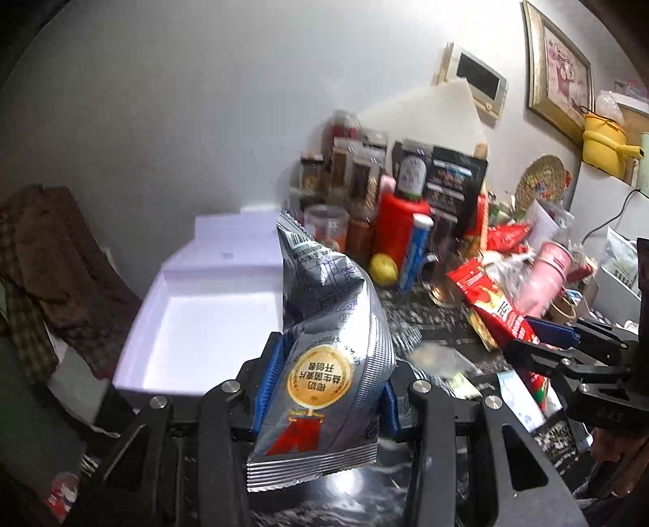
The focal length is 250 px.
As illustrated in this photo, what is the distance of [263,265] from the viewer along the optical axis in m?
0.383

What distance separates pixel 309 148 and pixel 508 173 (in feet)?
2.155

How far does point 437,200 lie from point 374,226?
0.149m

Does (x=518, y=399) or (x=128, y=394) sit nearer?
(x=128, y=394)

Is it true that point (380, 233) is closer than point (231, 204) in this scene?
Yes

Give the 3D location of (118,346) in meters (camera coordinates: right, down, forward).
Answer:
(-0.613, 0.215, 0.532)

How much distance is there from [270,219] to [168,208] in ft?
1.080

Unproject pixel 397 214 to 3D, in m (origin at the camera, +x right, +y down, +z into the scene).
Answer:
(0.135, -0.112, 0.436)

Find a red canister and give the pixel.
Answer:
[400, 231]

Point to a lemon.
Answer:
(383, 270)

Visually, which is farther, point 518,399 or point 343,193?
point 343,193

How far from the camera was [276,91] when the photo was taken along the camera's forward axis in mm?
474

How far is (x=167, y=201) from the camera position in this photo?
59.4 cm

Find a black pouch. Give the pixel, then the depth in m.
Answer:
[454,183], 0.433 m

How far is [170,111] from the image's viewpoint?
45.4 cm

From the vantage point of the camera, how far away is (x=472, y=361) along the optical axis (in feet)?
1.048

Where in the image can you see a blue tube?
(416, 251)

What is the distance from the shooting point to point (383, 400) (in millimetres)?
82

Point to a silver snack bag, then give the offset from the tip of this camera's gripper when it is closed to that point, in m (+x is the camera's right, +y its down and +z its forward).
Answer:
(329, 337), offset (0.002, -0.014, -0.047)

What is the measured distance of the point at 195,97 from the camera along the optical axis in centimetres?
44.8

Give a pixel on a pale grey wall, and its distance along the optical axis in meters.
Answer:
(203, 101), 0.459 meters

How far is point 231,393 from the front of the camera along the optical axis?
0.238 ft

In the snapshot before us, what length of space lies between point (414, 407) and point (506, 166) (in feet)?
2.869
